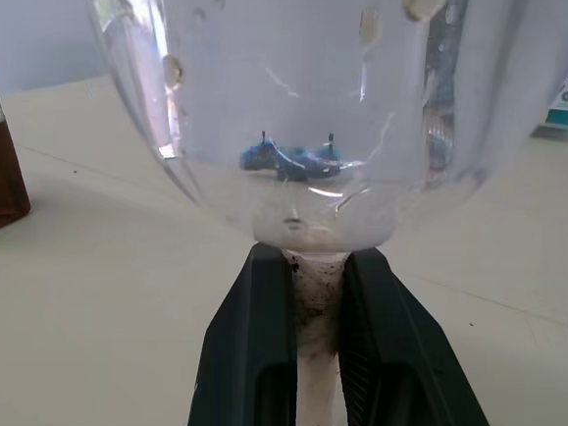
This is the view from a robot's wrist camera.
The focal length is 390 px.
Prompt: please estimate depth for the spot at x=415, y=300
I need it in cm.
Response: about 7.0 centimeters

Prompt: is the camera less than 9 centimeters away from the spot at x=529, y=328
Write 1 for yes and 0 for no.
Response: 0

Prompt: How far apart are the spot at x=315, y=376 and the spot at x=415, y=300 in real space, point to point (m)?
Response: about 0.026 meters

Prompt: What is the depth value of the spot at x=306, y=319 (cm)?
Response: about 7.8 centimeters

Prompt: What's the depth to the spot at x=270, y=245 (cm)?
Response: about 7.7 centimeters

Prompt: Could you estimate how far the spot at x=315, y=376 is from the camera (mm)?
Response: about 79 millimeters

